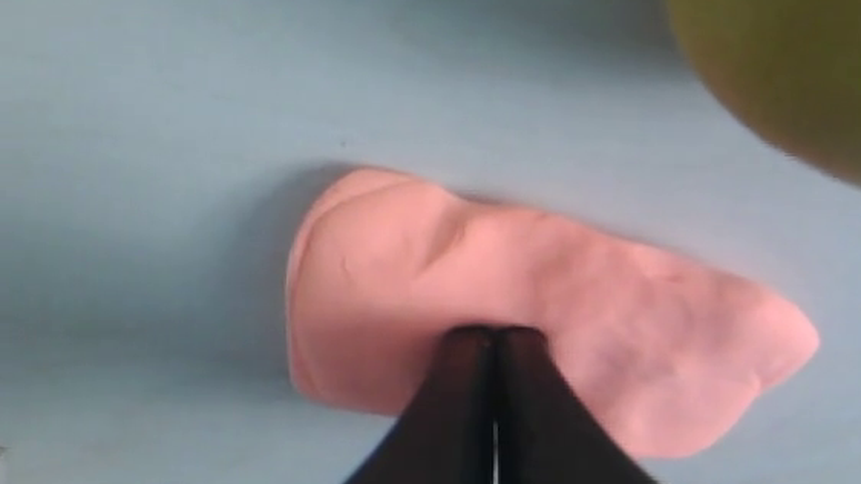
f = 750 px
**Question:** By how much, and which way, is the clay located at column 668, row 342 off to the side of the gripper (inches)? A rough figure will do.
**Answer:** 1 in to the right

